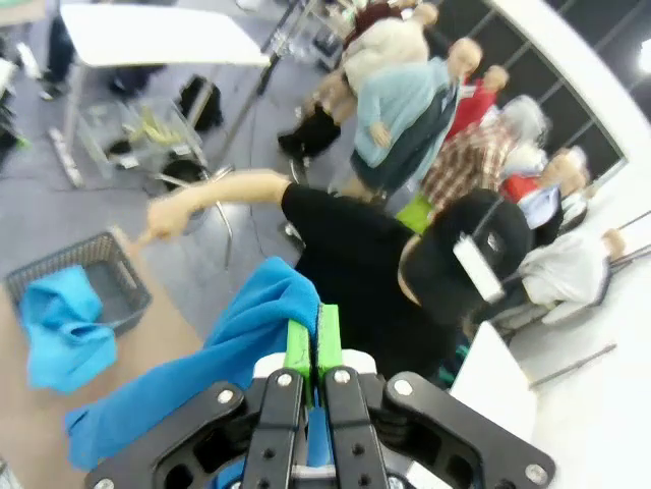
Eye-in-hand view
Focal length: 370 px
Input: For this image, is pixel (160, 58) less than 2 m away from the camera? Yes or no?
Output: Yes
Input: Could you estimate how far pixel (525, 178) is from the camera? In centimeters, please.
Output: Close to 200.5 cm.
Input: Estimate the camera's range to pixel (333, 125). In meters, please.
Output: About 2.936 m from the camera.
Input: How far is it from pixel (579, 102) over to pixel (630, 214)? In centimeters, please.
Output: Approximately 271.2 cm.
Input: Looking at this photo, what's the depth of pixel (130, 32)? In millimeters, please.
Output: That's 1424 mm.
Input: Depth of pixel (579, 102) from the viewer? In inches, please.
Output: That's 189.9 in.
